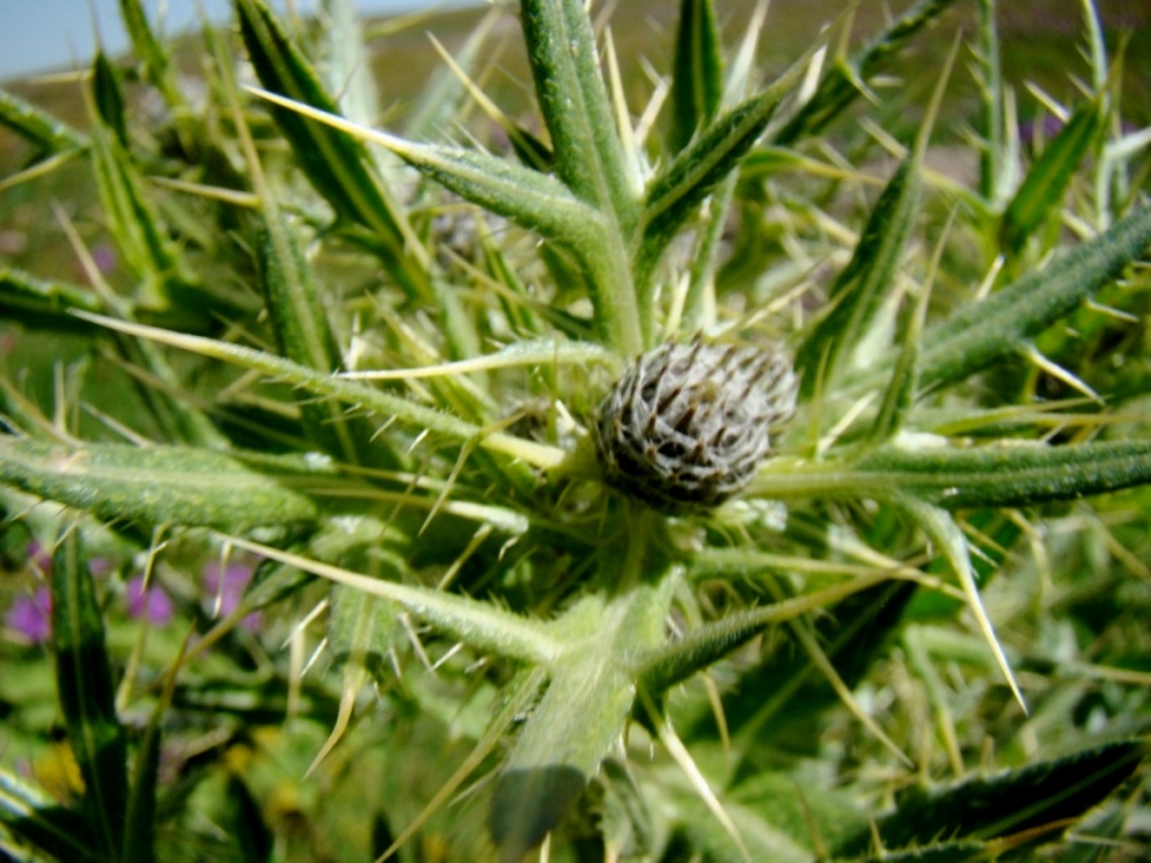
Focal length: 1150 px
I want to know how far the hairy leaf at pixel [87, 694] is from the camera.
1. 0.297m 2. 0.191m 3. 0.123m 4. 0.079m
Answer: 2
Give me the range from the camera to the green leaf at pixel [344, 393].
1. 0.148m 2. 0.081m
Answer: 1
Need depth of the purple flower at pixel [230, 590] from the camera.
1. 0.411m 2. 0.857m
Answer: 1
